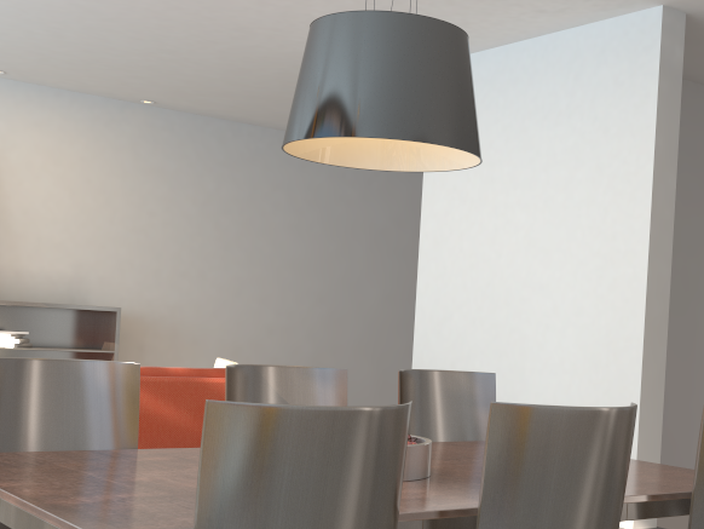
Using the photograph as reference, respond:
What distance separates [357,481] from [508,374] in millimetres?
5333

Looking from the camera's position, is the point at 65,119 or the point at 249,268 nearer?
the point at 65,119

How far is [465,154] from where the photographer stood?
318cm

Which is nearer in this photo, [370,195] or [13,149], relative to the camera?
[13,149]

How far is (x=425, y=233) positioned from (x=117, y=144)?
3797mm

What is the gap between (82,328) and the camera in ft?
33.3

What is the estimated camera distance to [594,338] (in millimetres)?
6617

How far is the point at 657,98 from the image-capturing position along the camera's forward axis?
20.9ft

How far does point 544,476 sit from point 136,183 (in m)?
8.76

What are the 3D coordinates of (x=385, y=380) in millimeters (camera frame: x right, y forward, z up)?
(383, 12281, -1336)

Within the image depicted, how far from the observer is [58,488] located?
246cm

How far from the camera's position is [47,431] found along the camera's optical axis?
3257 mm

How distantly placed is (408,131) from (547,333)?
14.4 ft

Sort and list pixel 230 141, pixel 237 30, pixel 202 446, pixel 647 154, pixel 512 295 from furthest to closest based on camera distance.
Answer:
pixel 230 141 → pixel 237 30 → pixel 512 295 → pixel 647 154 → pixel 202 446

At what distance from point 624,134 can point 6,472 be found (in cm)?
483

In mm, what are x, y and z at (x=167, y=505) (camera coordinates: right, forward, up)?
(-393, 2302, -515)

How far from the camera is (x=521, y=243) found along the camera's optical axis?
23.8ft

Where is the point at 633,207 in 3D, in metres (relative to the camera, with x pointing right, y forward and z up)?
(1.71, 6.45, 0.35)

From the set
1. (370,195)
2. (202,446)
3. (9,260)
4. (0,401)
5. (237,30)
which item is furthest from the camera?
(370,195)

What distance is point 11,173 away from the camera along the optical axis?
9.98 m

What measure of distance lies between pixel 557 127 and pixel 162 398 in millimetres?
3201

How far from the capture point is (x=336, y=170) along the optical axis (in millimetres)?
11954

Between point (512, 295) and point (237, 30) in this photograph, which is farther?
point (237, 30)
